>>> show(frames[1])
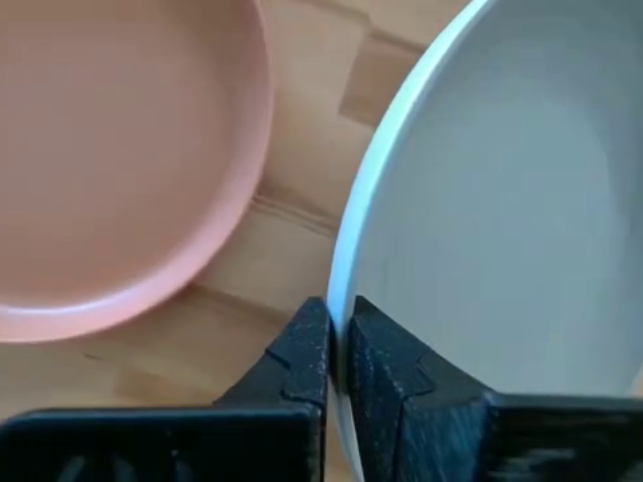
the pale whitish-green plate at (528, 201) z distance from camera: 15.5 cm.
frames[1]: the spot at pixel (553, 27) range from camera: 13.5 cm.
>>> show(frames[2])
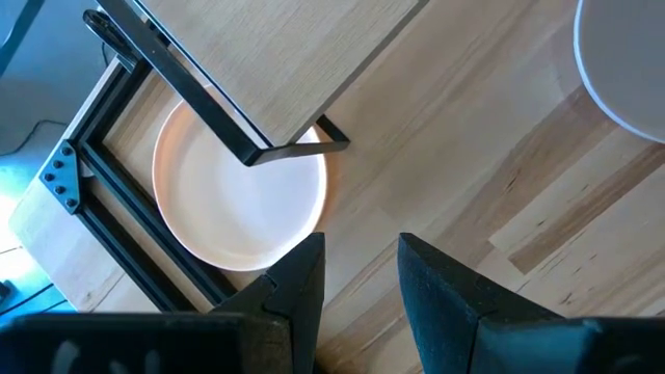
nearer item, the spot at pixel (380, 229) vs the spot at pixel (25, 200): The spot at pixel (380, 229).
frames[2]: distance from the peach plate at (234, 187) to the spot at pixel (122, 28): 20.5 cm.
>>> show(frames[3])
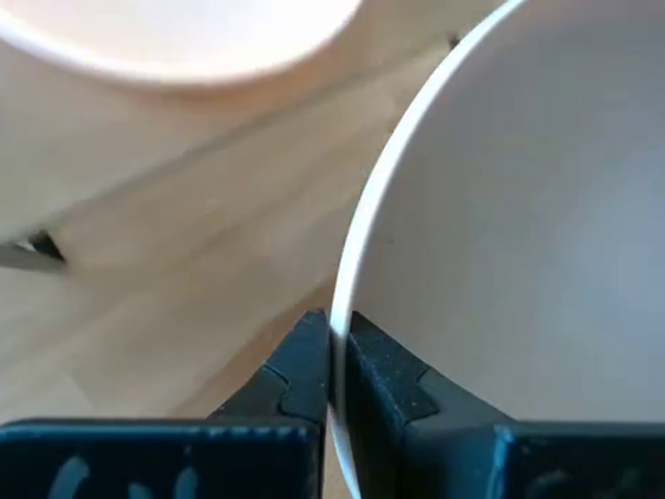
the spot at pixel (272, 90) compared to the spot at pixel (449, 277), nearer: The spot at pixel (449, 277).
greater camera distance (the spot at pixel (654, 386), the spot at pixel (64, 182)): The spot at pixel (64, 182).
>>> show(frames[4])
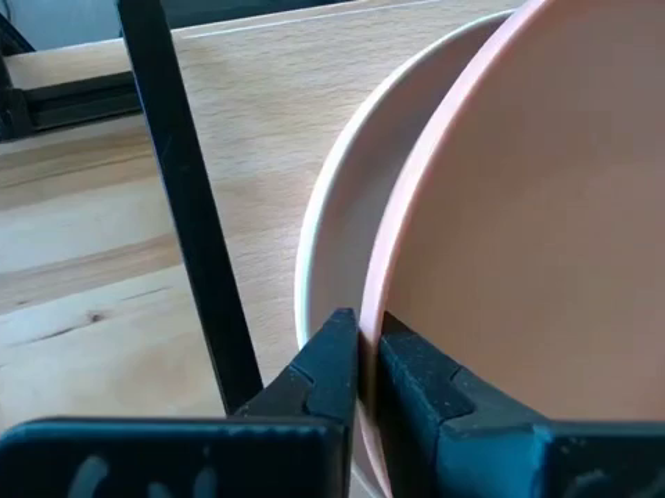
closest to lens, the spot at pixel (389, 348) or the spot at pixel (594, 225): The spot at pixel (389, 348).
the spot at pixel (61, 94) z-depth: 23.9 cm.
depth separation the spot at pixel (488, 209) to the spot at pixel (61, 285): 14.6 cm.
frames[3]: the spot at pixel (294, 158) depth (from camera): 34.2 cm.
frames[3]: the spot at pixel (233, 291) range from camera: 30.7 cm.
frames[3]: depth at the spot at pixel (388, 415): 6.7 cm.
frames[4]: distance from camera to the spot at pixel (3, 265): 25.2 cm.
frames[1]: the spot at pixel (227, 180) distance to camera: 17.7 cm.
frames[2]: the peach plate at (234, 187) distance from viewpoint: 35.0 cm.
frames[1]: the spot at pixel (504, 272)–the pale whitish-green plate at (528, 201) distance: 2.6 cm.
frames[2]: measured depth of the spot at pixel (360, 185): 32.0 cm.
